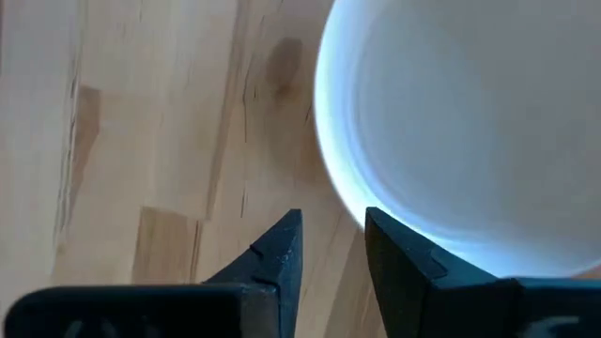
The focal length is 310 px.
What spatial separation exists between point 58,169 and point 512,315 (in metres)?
0.23

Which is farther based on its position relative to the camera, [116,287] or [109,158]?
[109,158]

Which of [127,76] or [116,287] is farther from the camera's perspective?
[127,76]

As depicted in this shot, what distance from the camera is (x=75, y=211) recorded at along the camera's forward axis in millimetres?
189

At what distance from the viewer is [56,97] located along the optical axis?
0.17 metres

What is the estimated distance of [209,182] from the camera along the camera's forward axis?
0.604 ft

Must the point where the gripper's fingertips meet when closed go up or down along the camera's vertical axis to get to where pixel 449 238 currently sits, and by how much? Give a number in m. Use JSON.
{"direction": "down", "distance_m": 0.022}

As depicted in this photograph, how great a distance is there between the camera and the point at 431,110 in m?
0.17

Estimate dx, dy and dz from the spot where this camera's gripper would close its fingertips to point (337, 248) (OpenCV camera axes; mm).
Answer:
(9, 31, 82)

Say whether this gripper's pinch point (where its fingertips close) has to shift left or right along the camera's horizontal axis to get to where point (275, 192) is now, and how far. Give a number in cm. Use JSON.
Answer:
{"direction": "left", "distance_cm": 2.9}

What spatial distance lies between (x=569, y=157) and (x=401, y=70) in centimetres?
11.4

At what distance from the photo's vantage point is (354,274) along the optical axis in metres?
0.20

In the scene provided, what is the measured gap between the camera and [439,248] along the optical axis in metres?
0.07

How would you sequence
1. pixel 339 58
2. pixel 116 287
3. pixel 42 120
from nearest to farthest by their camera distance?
pixel 116 287
pixel 339 58
pixel 42 120

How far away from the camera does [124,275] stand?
7.78 inches

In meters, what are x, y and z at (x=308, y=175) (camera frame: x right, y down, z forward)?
(0.002, 0.003, 0.182)

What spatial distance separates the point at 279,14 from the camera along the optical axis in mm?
165

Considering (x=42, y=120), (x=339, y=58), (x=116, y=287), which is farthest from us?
(x=42, y=120)

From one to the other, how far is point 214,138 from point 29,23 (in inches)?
4.66

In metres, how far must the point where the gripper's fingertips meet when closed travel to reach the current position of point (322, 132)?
0.05

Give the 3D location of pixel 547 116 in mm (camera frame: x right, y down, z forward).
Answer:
(140, -31, 174)

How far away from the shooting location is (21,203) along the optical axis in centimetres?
18.9

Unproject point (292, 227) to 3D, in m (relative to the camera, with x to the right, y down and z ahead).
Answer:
(-0.004, 0.016, 0.086)

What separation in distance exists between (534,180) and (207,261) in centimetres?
20.8

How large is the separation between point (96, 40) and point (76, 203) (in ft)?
0.32

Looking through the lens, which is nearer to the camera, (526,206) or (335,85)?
(335,85)

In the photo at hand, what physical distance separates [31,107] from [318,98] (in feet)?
0.56
